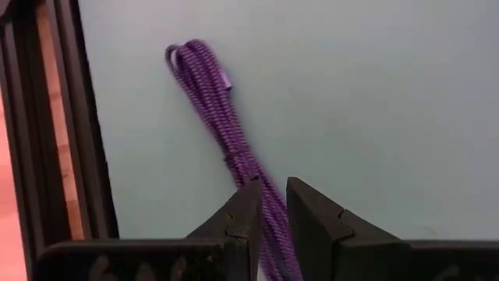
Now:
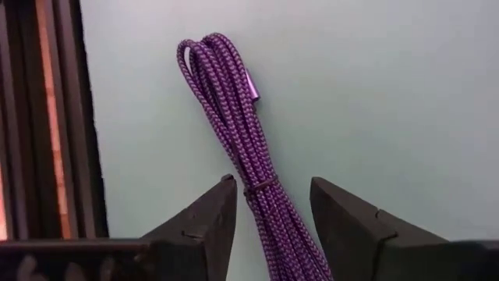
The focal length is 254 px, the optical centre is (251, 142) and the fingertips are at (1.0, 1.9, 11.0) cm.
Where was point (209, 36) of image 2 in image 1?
[192, 40]
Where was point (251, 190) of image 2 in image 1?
[229, 156]
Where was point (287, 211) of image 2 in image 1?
[257, 171]
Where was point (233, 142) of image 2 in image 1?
[213, 121]
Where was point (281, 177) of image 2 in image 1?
[252, 146]
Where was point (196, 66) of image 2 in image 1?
[181, 65]
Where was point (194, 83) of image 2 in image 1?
[180, 78]
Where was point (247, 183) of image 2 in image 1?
[226, 152]
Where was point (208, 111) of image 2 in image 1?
[192, 98]
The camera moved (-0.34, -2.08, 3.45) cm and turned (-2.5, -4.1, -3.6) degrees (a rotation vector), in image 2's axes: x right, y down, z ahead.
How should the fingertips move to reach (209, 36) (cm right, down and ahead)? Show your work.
Match in image 1: (192, 40)
Lens distortion: small
With the camera's turn undone = (192, 40) rotated by (2.5, 4.1, 3.6) degrees = (217, 25)
Disparity in y = 25 - 36 = -11 px
Pixels from centre = 25 - 142 = -117 px
Depth = (focal length · move down - pixels from centre · move ahead) / disparity = (254 · (-2.08) - (-117) · 3.45) / (-11) = (-528.32 - (-403.65)) / (-11) = -124.67 / (-11) = 11.3 cm
Right of the camera = (x - centre x) · depth / focal length = (209 - 251) · 11.3 / 254 = -1.9 cm
Down from the camera = (y - centre y) · depth / focal length = (36 - 142) · 11.3 / 254 = -4.7 cm
From the fingertips = (right, down, depth) - fingertips = (-1.9, -4.7, 11.3) - (1.0, 1.9, 11.0) = (-2.9, -6.6, 0.3) cm
Between the fingers? no
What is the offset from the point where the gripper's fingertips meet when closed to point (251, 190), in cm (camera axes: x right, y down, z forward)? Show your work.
Match in image 1: (229, 156)
Lens distortion: small
With the camera's turn undone = (229, 156) rotated by (2.5, 4.1, 3.6) degrees = (247, 144)
Disparity in y = 144 - 190 = -46 px
Pixels from centre = 144 - 142 = 2 px
Depth = (focal length · move down - pixels from centre · move ahead) / disparity = (254 · (-2.08) - 2 · 3.45) / (-46) = (-528.32 - 6.9) / (-46) = -535.22 / (-46) = 11.6 cm
Right of the camera = (x - centre x) · depth / focal length = (251 - 251) · 11.6 / 254 = 0.0 cm
Down from the camera = (y - centre y) · depth / focal length = (190 - 142) · 11.6 / 254 = 2.2 cm
From the fingertips = (right, down, depth) - fingertips = (0.0, 2.2, 11.6) - (1.0, 1.9, 11.0) = (-1.0, 0.3, 0.6) cm
Between the fingers? maybe
